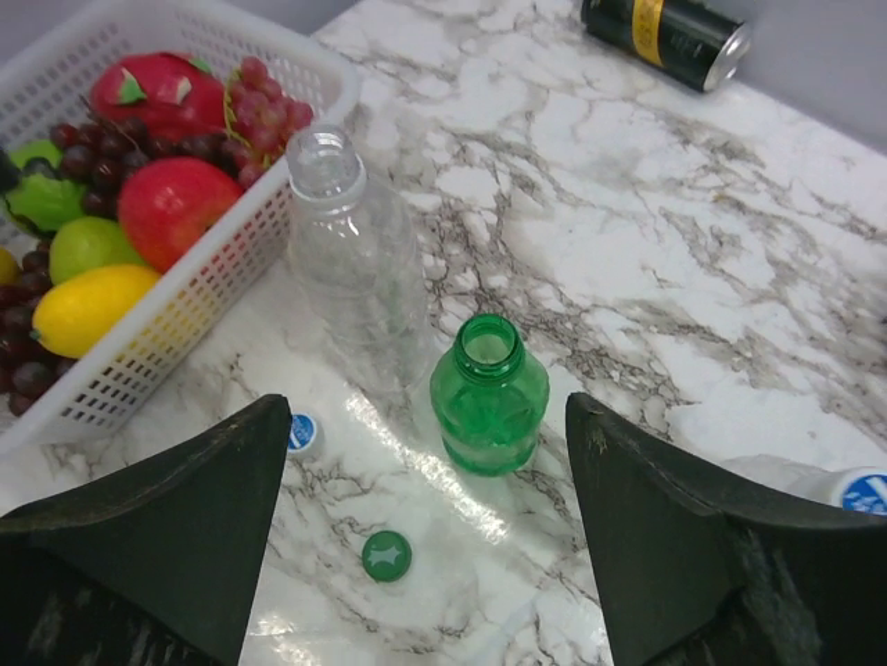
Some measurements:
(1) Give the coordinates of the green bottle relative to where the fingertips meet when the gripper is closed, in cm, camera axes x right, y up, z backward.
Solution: 2.4, 0.0, -8.4
